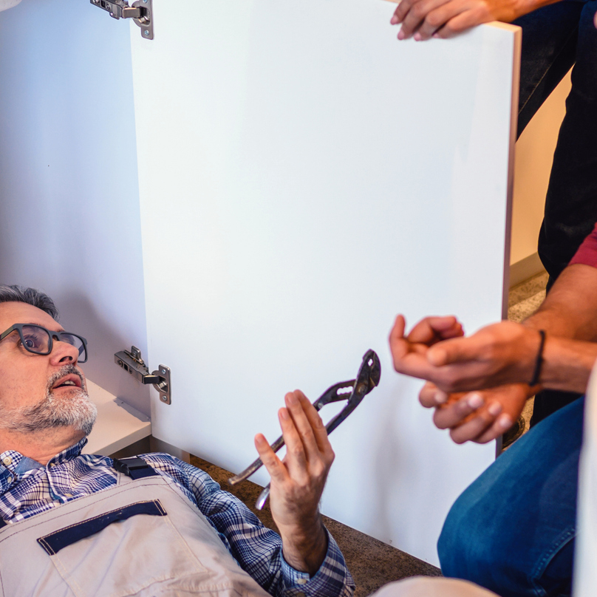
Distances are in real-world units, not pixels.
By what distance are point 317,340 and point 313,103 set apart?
0.31 metres

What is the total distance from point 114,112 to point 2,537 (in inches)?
22.2

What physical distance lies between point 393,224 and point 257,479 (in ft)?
1.79

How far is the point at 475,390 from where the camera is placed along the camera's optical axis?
1.23m

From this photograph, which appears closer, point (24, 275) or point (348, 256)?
point (348, 256)

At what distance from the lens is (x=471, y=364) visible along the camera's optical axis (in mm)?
1182

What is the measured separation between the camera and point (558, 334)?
1.34m

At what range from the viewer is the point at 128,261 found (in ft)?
6.13

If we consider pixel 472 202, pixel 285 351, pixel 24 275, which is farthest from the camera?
pixel 24 275

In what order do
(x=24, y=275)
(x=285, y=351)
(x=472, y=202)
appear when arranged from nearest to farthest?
(x=472, y=202), (x=285, y=351), (x=24, y=275)

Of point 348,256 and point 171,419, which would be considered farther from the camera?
point 171,419

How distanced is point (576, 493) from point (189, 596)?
16.3 inches

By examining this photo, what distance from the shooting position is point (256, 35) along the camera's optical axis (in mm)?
1463

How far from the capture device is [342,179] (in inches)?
57.6

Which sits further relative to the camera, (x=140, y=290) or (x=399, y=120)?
(x=140, y=290)

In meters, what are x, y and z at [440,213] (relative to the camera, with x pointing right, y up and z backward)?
(0.14, 0.09, -1.38)

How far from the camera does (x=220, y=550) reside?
1.52 m

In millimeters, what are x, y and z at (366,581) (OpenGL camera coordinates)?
(86, -363, -1784)

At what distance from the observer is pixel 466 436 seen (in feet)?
4.21

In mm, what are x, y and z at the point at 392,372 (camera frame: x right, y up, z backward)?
(105, -82, -1540)

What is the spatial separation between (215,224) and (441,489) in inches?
16.3

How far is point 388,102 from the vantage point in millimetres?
1365

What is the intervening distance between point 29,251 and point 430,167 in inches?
34.4
